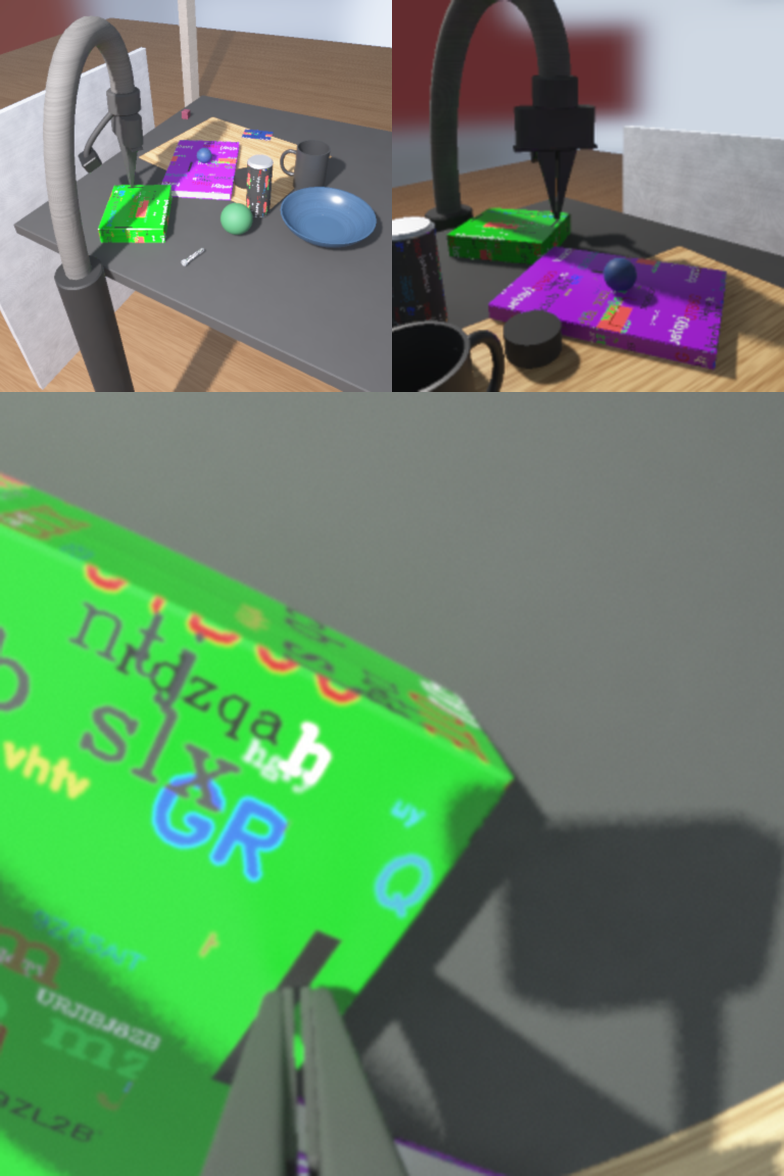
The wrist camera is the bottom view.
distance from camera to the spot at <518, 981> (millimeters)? 162 mm or so.
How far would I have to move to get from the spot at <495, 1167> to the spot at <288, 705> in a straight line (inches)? Roughly 6.7 in.
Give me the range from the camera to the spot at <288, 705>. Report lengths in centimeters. 8.9 cm from the camera.
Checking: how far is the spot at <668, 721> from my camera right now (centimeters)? That's 13.8 cm.
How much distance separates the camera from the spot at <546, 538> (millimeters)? Around 120 mm.
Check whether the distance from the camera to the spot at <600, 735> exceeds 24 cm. no
